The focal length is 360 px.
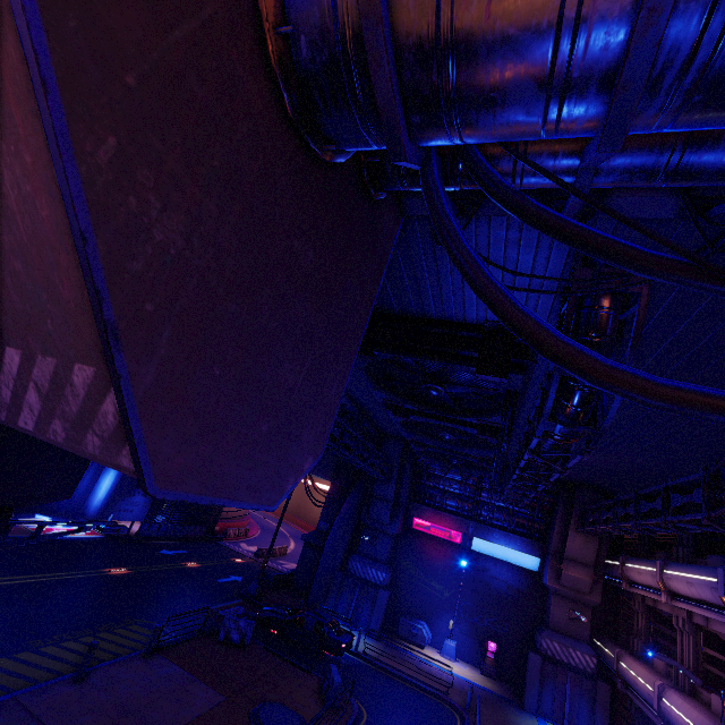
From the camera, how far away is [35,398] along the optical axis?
9.09ft

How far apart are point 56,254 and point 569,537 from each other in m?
27.4

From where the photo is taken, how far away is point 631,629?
21.2 metres

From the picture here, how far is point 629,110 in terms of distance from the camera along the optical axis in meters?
2.23

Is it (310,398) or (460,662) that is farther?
(460,662)

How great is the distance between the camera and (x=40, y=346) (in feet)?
8.14

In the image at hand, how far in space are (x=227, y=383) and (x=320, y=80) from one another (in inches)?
97.4

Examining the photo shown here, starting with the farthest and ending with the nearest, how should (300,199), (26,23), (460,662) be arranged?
(460,662)
(300,199)
(26,23)

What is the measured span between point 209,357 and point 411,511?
2890cm

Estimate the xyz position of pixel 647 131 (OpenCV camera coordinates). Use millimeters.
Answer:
(2154, -1743, 2740)

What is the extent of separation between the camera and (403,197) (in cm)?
585

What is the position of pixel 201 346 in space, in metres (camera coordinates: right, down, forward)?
(-1.17, -0.12, 2.63)

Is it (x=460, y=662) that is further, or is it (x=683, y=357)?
(x=460, y=662)

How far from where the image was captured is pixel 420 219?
6672 millimetres

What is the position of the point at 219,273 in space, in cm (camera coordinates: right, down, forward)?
(-106, -66, 267)

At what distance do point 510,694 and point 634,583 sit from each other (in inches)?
395

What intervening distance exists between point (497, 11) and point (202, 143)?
1981 millimetres

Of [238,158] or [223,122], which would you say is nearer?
[223,122]

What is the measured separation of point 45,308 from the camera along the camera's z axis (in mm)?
2297

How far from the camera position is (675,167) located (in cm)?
339

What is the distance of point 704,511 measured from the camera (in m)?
9.59

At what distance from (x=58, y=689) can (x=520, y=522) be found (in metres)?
25.9

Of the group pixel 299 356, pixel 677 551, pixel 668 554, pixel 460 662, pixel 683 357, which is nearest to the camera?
pixel 299 356
